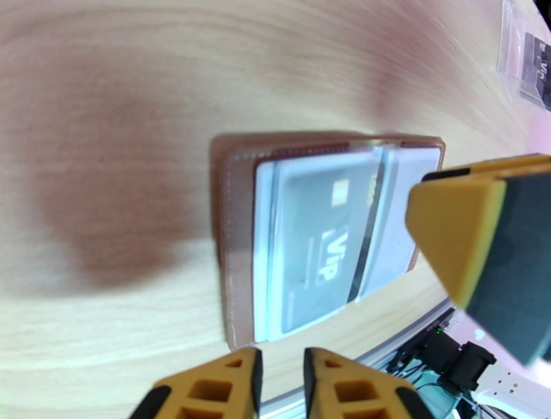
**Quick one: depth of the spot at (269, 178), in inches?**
4.0 inches

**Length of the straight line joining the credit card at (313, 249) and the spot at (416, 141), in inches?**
3.7 inches

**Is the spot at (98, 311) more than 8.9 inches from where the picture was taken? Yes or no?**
no

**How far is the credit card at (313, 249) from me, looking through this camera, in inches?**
4.9 inches

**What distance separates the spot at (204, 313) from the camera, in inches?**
4.9 inches

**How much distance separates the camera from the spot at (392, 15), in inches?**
4.2 inches

